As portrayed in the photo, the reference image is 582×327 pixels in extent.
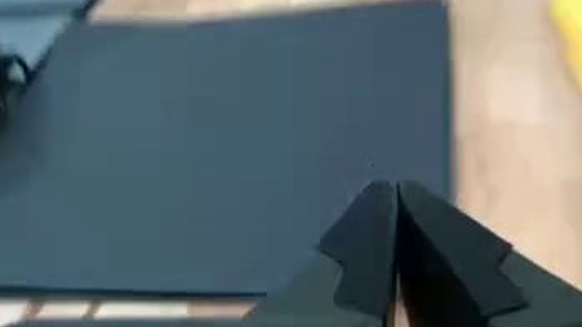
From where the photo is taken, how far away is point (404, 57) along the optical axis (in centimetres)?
34.4

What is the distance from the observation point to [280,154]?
1.034 ft

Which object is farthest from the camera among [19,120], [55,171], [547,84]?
[19,120]

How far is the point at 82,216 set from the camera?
322mm

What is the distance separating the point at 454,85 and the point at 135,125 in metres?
0.206

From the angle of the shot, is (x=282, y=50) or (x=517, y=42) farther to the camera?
(x=282, y=50)

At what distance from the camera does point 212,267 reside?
0.277 m

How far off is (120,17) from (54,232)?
22.3 centimetres

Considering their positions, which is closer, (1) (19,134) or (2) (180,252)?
(2) (180,252)

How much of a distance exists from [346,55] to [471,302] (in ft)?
1.020

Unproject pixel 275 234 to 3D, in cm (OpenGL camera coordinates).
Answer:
(-0.7, -3.5, -27.9)

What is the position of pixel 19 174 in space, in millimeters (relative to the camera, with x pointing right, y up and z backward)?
(-171, -6, -362)

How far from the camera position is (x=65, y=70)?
0.432m

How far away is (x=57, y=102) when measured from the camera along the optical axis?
1.333 feet

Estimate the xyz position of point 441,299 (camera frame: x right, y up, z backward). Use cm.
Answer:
(2.0, -1.8, -7.3)

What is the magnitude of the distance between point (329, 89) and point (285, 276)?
0.129 meters

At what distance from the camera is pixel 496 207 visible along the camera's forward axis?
0.256m

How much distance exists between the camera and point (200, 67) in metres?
0.391

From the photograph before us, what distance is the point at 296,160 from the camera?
30.8 cm

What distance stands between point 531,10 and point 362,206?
31.5cm

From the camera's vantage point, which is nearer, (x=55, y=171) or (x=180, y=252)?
(x=180, y=252)

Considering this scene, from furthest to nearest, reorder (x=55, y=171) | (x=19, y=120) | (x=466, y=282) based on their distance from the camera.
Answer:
(x=19, y=120), (x=55, y=171), (x=466, y=282)

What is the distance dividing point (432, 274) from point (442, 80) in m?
0.263
